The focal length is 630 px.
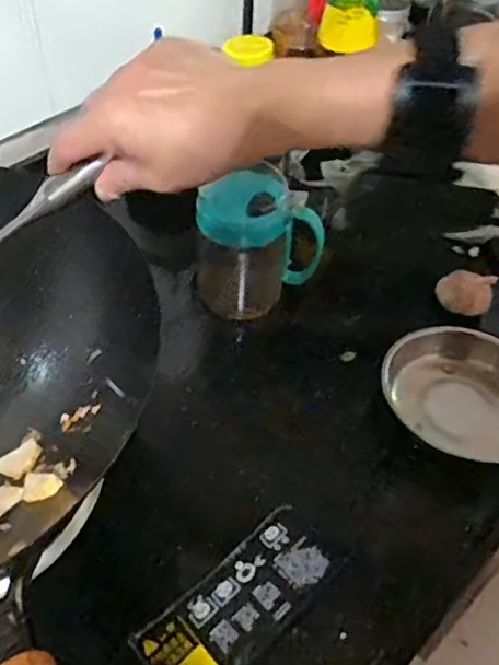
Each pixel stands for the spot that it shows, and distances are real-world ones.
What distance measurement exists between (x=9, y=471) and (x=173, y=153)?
239 millimetres

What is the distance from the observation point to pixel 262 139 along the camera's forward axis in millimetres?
317

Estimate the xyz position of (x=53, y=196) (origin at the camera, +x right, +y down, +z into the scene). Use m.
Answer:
(-0.122, -0.084, 0.368)

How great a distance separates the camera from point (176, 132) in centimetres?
31.4

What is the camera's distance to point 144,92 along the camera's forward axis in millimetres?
312

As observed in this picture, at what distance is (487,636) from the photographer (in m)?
1.176

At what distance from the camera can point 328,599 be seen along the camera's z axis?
44.9cm

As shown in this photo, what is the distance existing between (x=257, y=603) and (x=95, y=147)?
31.2cm

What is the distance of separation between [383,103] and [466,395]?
1.070 ft

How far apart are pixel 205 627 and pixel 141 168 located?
296 millimetres

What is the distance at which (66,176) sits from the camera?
1.192 ft

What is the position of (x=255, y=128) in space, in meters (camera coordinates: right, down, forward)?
(0.001, -0.104, 0.314)

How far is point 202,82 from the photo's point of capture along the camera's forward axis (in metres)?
0.314

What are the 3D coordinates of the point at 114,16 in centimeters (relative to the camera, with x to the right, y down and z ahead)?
(-17.7, -40.7, 76.2)

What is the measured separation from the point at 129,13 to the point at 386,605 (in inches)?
28.12

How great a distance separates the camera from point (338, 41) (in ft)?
2.231

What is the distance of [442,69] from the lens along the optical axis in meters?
0.293
